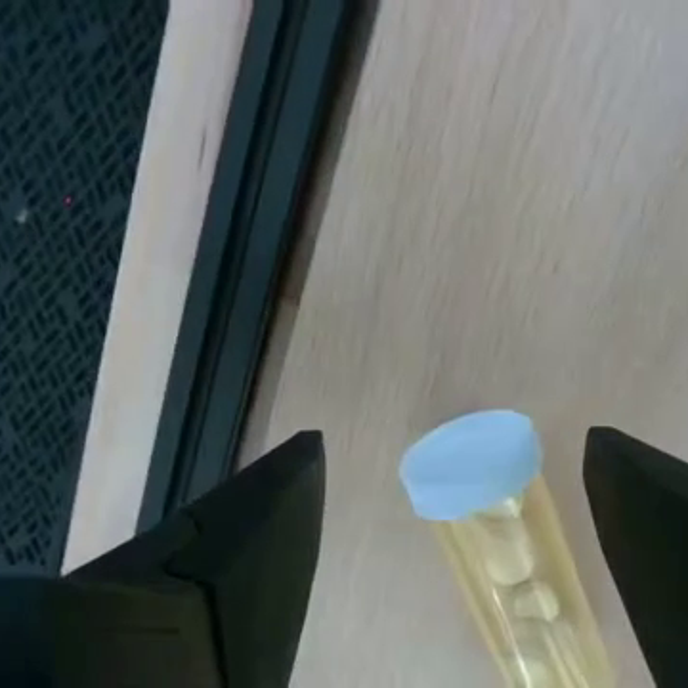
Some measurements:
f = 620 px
- How far away from the viewer does the yellow bottle sit? (Unit: inches) Round it.
= 5
- Which vertical adjustment, up or down in the camera picture, aims the jaws straight at the yellow bottle?
= down
